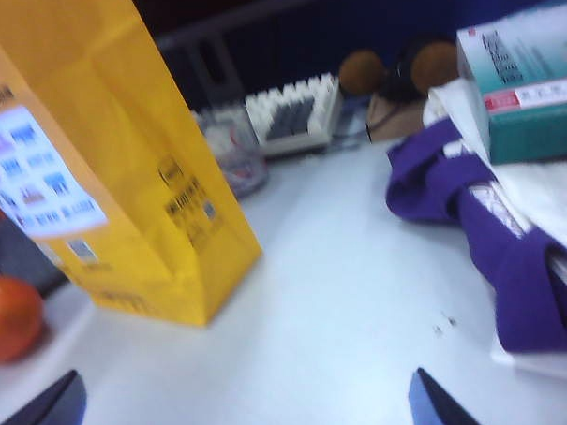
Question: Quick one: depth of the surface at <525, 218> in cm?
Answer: roughly 25.7cm

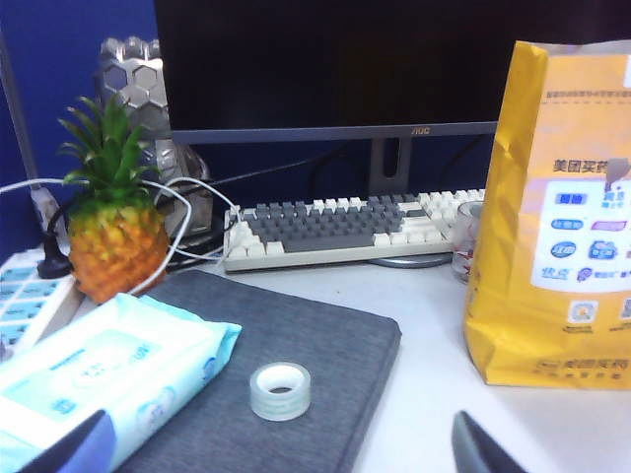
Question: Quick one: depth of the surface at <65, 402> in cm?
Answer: roughly 28.0cm

